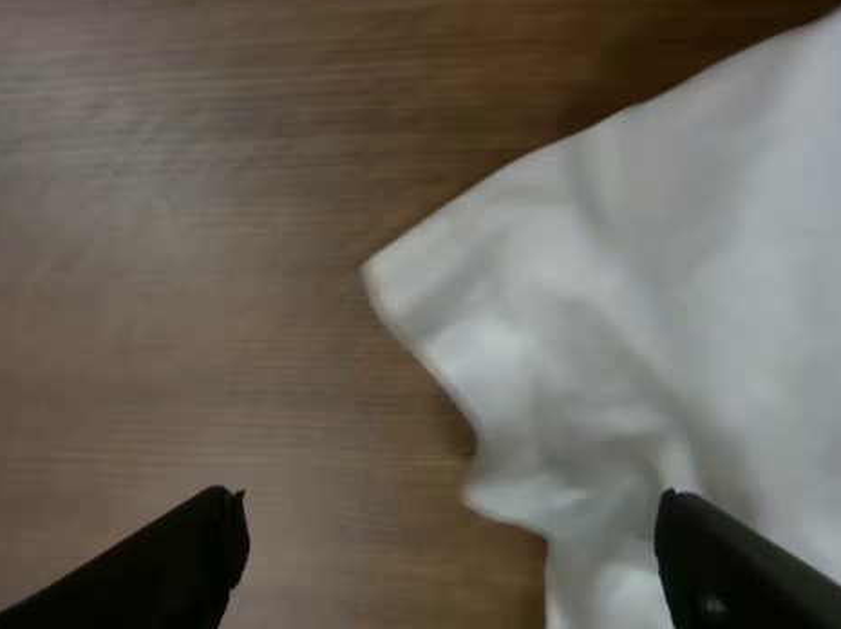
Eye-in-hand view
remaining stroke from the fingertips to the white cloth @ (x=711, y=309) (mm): 38
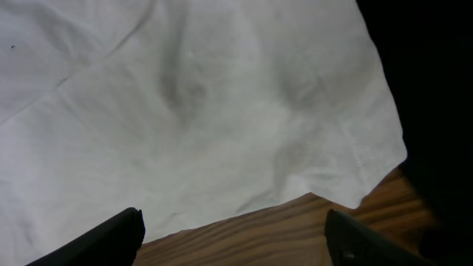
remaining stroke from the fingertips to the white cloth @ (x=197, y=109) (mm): 61
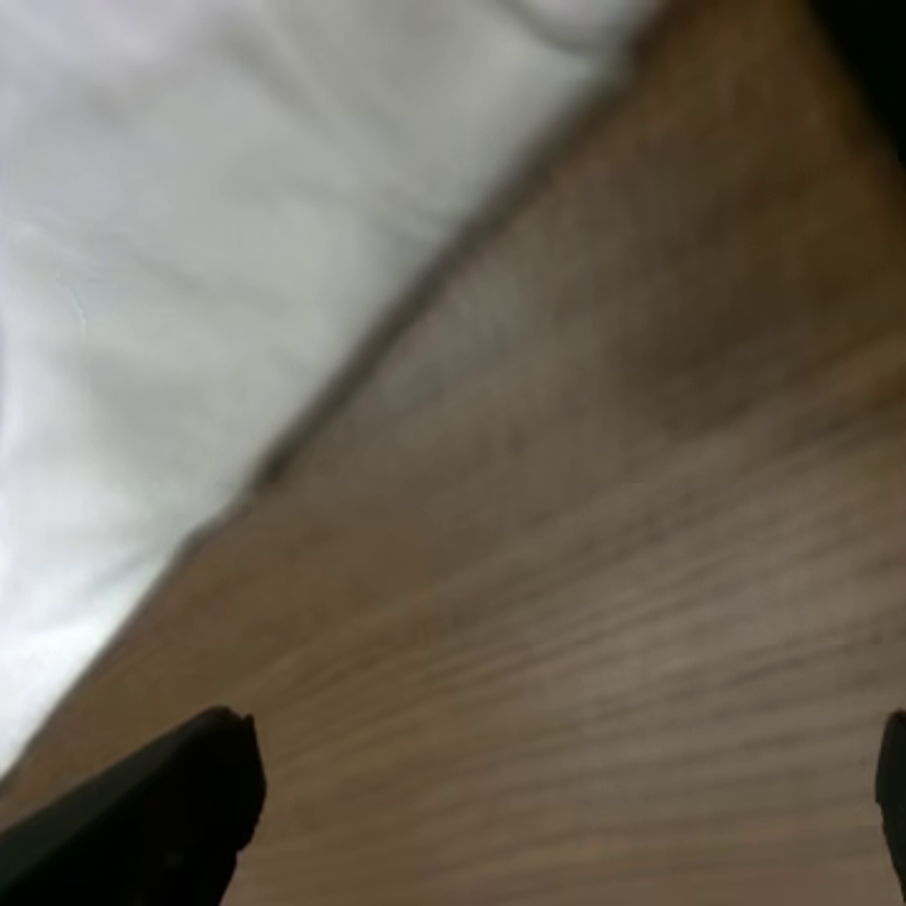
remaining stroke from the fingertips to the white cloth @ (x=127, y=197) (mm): 64
